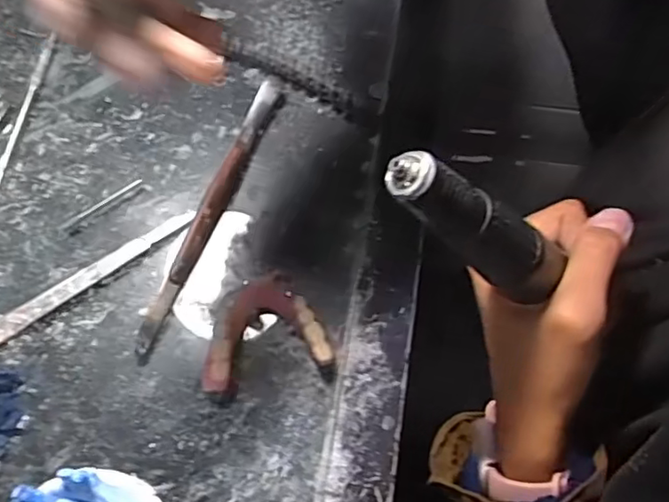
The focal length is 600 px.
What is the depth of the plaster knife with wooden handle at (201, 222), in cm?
32.0
